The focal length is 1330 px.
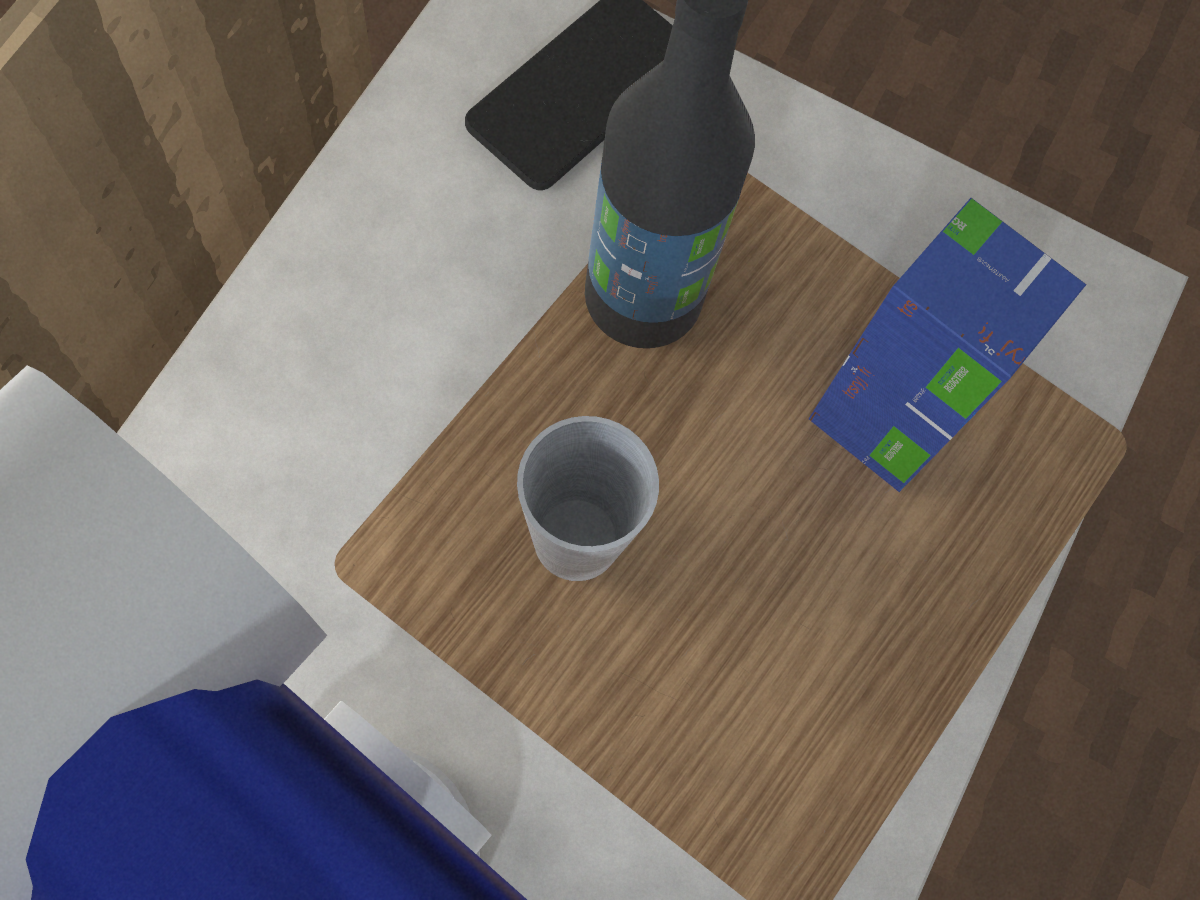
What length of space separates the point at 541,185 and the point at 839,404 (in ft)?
0.796

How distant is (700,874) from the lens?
73.8cm

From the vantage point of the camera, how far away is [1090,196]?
1.655 metres

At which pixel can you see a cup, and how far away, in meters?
[586, 494], 0.788 meters

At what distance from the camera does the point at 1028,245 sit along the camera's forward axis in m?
0.661

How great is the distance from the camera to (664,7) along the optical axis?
5.580 feet

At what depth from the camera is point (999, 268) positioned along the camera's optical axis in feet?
2.152

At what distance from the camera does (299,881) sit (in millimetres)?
264

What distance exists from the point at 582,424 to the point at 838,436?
19.4 cm

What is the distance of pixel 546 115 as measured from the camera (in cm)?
87.7

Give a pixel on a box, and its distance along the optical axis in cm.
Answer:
(943, 343), 65.6 cm

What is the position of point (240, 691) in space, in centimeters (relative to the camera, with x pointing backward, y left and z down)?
(-28.6, 7.7, 5.2)

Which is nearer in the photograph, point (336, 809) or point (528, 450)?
point (336, 809)

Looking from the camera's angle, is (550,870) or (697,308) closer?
(550,870)

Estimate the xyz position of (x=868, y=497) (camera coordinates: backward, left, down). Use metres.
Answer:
(-0.816, -0.165, 0.029)

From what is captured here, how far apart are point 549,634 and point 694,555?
99 millimetres

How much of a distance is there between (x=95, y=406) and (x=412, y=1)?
0.841 m

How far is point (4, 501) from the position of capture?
0.266m

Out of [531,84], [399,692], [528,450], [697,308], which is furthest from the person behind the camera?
[531,84]
